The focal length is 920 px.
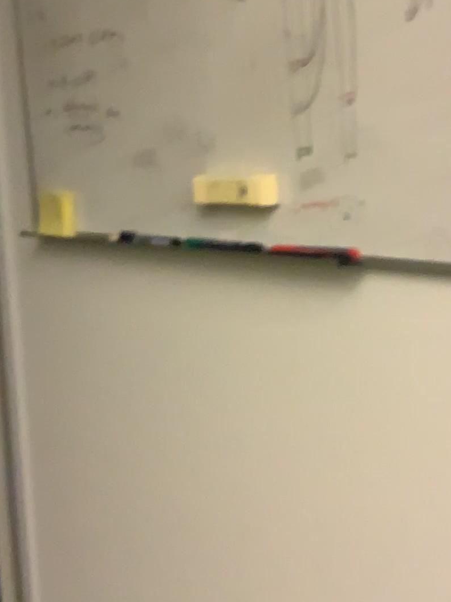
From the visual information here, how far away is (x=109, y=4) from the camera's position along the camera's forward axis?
144 cm

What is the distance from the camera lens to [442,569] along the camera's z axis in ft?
3.96

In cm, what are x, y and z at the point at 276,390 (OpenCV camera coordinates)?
(7, 13, 136)

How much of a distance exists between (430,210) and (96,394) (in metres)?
0.80

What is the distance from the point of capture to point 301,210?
1230 millimetres

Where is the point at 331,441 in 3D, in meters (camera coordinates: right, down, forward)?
(0.15, 0.20, 1.30)

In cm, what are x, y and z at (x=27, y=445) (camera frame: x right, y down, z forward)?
(-40, 29, 188)

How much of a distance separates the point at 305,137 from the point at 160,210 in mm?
324

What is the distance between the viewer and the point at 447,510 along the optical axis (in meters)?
1.18

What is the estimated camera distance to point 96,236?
1577mm

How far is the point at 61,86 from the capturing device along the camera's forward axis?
5.16 ft

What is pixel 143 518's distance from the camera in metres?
1.64

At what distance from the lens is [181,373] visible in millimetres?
1502

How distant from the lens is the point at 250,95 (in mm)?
1273
